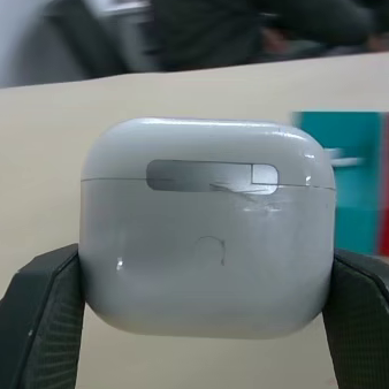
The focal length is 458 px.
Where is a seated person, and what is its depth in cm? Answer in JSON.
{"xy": [254, 0], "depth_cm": 91.7}
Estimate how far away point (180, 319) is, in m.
0.09
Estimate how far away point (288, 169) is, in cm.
8.8
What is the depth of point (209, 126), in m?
0.09
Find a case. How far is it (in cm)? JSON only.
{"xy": [207, 222], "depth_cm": 8.8}
